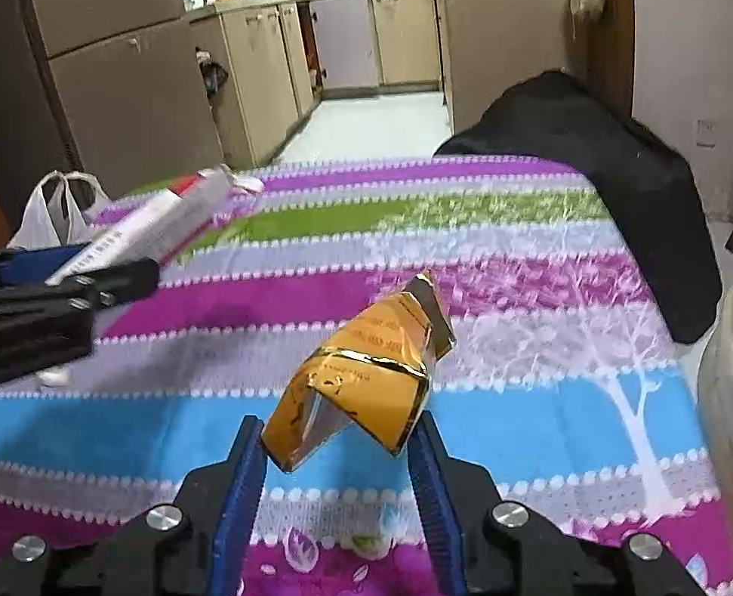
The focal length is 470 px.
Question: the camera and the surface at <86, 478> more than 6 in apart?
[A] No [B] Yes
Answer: B

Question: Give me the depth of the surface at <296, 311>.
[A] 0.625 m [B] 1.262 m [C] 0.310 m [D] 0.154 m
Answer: C

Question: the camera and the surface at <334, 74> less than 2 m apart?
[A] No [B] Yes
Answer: A

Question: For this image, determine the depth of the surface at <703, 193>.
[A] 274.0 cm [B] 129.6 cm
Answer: B

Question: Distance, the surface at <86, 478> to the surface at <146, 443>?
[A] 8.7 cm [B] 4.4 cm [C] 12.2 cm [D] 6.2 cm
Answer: B

